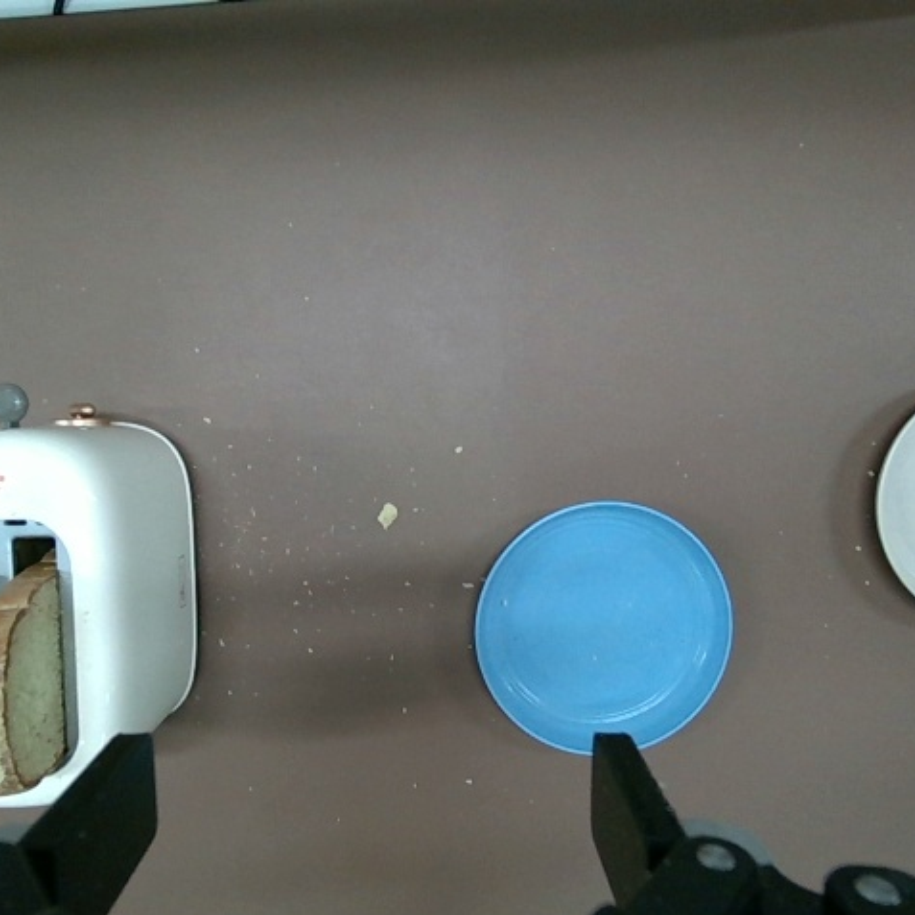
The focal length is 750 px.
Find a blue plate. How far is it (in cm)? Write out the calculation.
Position in the image: (605, 605)
Edges: (475, 642), (730, 609)
Size in the image = √((730 - 475)² + (642 - 609)²) = 257 px
True size ≈ 19.8 cm
Distance = focal length · true size / size in the image = 750 · 19.8 / 257 = 57.8 cm
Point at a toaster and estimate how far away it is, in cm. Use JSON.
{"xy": [91, 490], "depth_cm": 42.3}
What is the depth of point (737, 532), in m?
0.586
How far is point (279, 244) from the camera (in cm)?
56.8
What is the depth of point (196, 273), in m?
0.568
